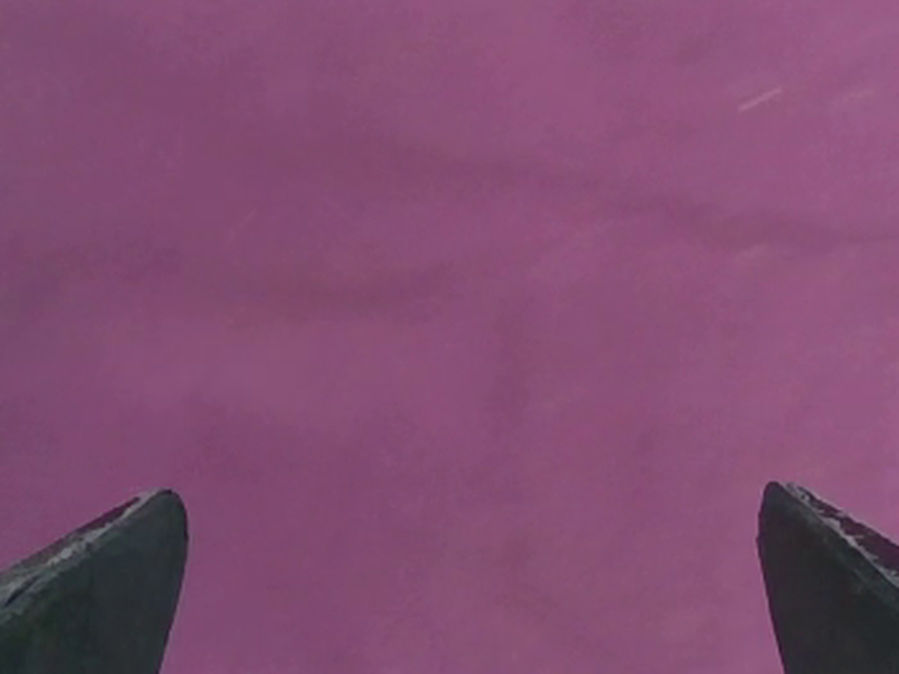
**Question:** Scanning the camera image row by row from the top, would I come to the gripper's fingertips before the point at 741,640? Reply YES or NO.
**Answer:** YES

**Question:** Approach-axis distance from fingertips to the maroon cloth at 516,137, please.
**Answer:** 14.6 cm

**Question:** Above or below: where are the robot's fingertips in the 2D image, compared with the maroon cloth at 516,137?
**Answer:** below

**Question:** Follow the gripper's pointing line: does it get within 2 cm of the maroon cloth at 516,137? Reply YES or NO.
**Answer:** NO

